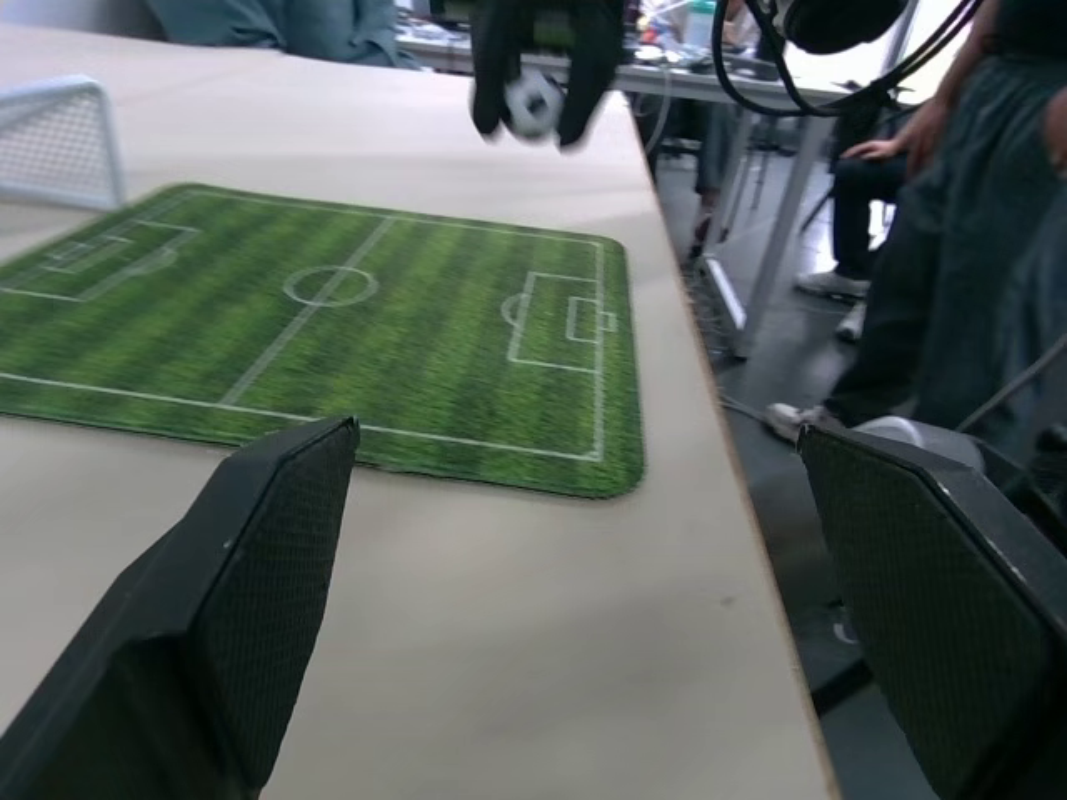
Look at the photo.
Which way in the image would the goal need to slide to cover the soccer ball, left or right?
Right.
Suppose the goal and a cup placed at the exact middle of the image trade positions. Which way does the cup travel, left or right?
Left.
